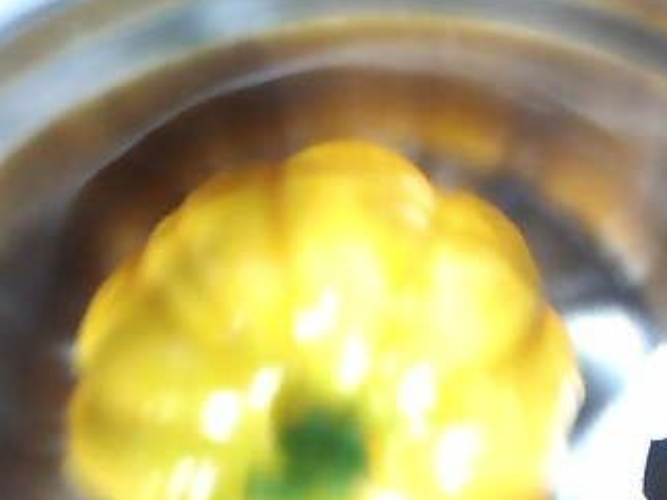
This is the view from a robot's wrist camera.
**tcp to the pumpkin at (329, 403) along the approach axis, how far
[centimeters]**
0.7

